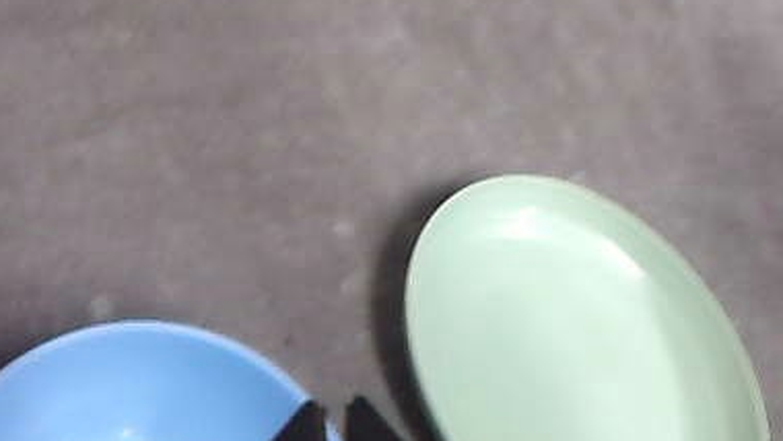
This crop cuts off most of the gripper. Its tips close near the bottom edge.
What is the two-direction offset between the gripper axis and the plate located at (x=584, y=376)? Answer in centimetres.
right: 11.9 and down: 16.6
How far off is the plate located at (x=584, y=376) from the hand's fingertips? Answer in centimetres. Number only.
35.5
